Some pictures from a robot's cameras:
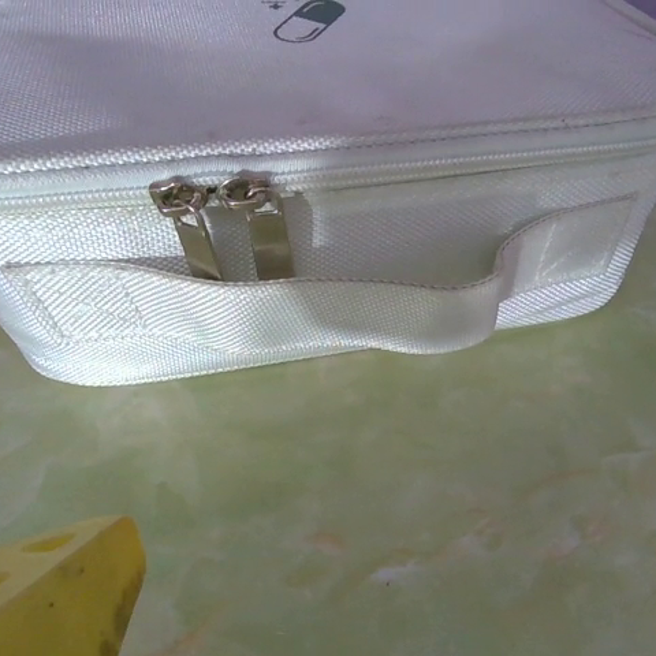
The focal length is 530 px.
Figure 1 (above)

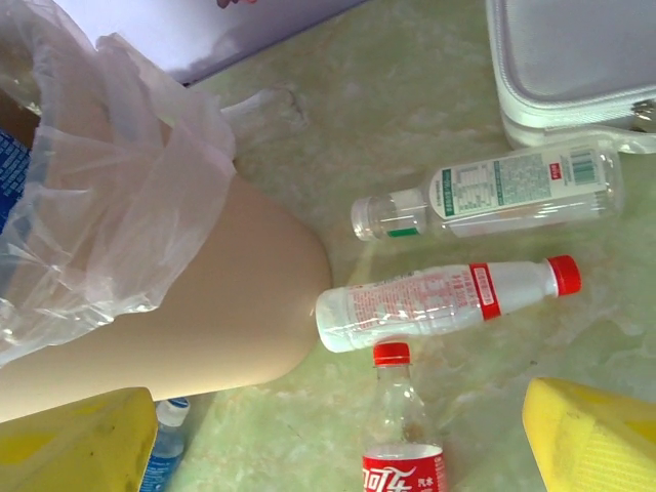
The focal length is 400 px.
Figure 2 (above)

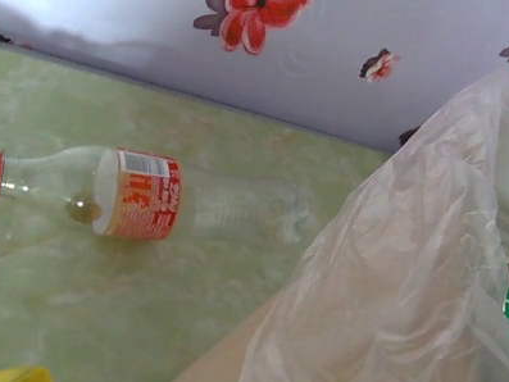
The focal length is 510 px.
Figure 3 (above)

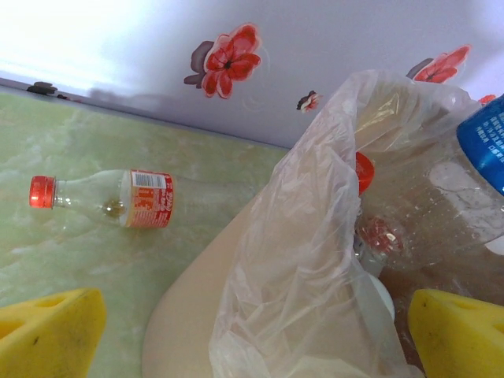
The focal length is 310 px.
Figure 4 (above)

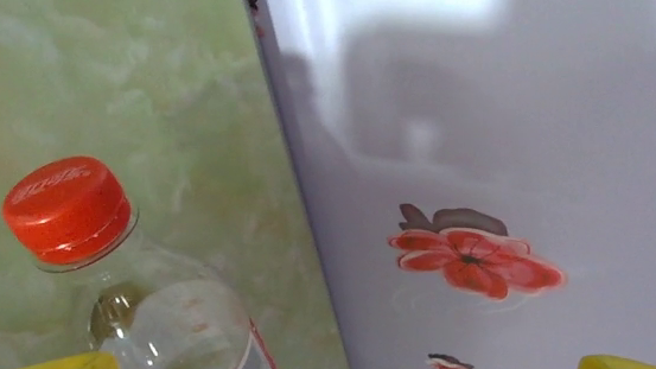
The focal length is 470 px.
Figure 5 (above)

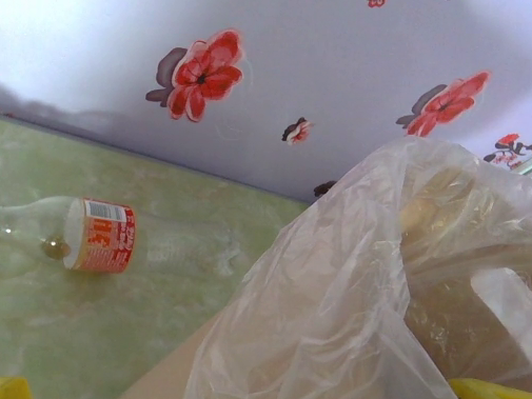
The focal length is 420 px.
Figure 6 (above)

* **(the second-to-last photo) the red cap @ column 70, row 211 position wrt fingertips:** Left by 7.4 centimetres, up by 1.1 centimetres and forward by 3.6 centimetres
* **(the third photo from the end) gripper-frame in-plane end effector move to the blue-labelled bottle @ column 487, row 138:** Right by 11.3 centimetres and up by 2.1 centimetres
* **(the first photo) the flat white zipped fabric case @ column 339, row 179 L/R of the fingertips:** Left
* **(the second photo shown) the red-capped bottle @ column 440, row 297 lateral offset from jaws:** Right by 8.2 centimetres
